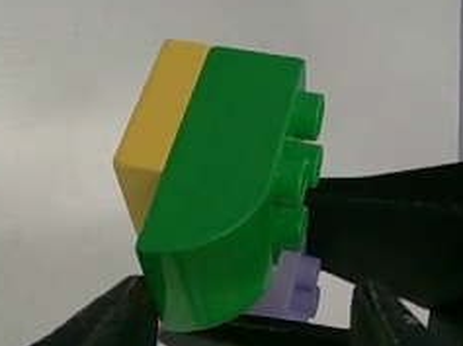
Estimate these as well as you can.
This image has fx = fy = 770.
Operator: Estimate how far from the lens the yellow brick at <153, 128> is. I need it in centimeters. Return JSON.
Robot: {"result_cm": 13.8}
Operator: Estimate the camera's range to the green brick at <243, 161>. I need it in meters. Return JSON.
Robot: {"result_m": 0.134}
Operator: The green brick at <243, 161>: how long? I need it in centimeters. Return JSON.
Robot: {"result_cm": 5.5}
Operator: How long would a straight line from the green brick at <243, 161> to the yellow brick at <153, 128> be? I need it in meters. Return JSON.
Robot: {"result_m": 0.018}
